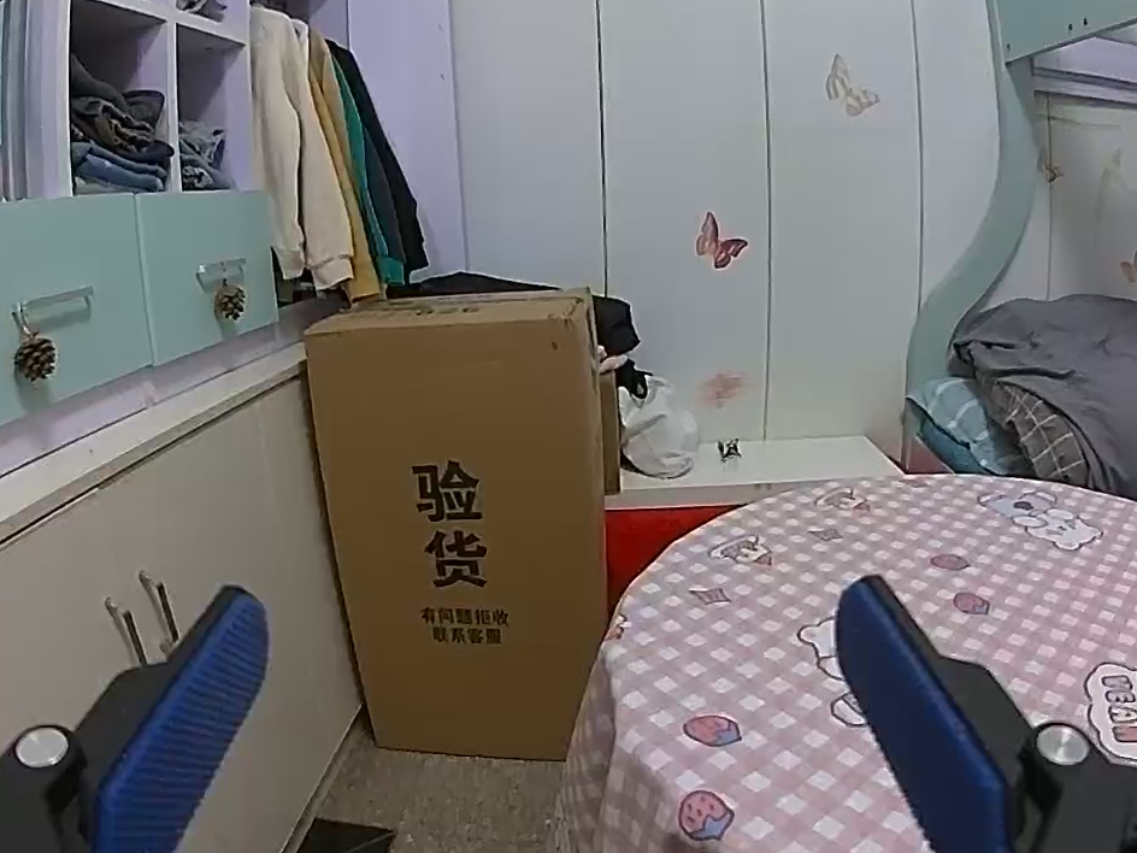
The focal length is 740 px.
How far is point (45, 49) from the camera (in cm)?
68.0
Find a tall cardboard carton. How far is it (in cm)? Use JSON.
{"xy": [458, 415], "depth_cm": 111.9}
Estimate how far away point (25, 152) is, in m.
0.702
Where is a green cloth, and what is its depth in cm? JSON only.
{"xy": [392, 269], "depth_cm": 134.8}
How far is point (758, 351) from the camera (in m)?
1.750
